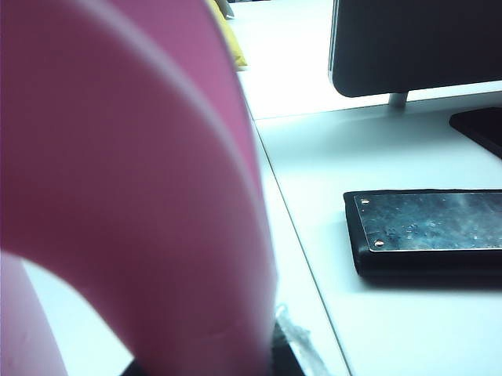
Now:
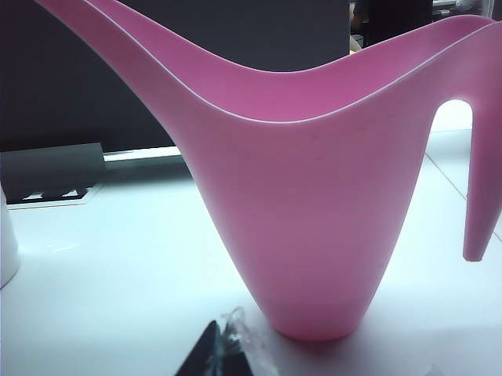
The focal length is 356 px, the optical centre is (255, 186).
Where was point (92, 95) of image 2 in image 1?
out of view
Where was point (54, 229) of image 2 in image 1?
out of view
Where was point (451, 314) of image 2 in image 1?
out of view
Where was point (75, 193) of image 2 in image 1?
out of view
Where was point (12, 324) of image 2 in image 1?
out of view
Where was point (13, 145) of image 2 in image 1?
out of view
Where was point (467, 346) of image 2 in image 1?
out of view
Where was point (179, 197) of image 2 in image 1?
out of view
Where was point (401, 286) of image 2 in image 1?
out of view
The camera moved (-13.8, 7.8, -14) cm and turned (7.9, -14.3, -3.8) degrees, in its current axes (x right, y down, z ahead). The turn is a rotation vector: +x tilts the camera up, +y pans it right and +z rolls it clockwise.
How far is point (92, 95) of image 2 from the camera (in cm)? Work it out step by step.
Match in image 1: out of view, so can't triangulate
Depth by eye ≈ 58.9 cm
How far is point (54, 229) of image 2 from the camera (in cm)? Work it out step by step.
Match in image 1: out of view, so can't triangulate
Depth by eye ≈ 47.7 cm
